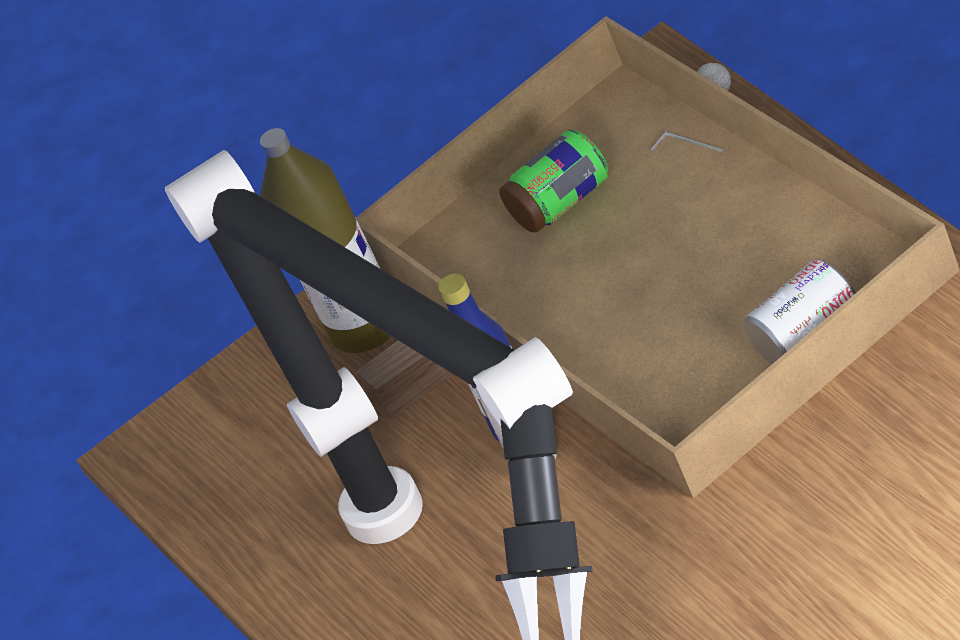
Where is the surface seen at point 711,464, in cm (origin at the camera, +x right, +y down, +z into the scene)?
(24.8, 15.5, 436.4)

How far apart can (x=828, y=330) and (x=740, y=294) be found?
0.192 metres

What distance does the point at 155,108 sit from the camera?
21.545 feet

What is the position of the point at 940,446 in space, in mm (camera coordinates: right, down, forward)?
(487, 134, 4309)

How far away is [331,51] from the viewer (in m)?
6.524

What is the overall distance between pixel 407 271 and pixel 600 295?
0.755ft

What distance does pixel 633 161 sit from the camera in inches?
187.21

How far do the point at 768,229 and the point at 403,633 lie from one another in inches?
25.38

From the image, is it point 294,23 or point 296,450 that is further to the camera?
point 294,23

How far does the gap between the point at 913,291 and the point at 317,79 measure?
2.201 m

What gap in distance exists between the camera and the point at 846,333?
173.42 inches

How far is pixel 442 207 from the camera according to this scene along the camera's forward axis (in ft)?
15.749

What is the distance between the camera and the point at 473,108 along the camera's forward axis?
20.740 ft

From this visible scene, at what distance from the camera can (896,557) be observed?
422.5 centimetres

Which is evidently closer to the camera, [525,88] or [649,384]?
[649,384]

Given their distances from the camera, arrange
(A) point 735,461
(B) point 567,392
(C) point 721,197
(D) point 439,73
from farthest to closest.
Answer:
(D) point 439,73
(C) point 721,197
(A) point 735,461
(B) point 567,392

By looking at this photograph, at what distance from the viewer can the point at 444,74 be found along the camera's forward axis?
6398mm
